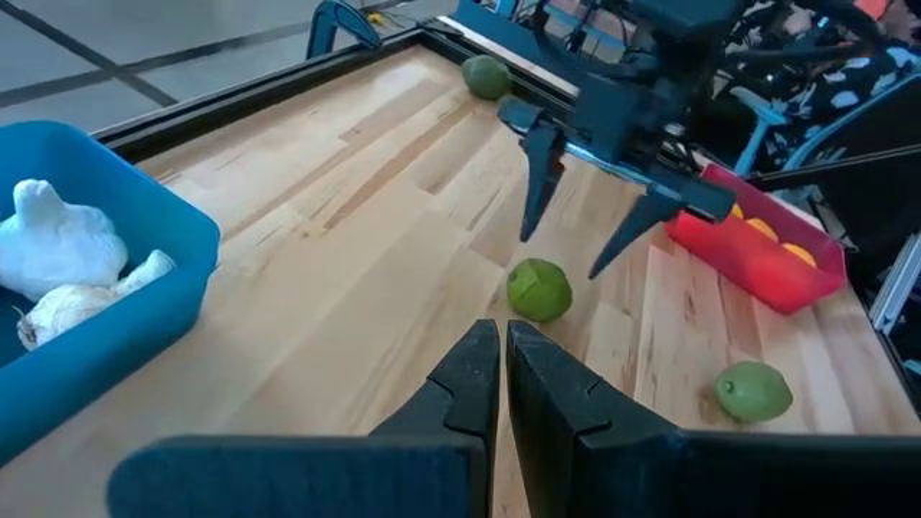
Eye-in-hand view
[request] the blue rectangular plastic bin at column 55, row 376 vs the green lime-like fruit at column 538, row 289, which is further away
[reply] green lime-like fruit
[request] I want to know how far the blue rectangular plastic bin at column 55, row 376 is from the green lime-like fruit at column 538, row 289. Give it in inches.
[reply] 11.3
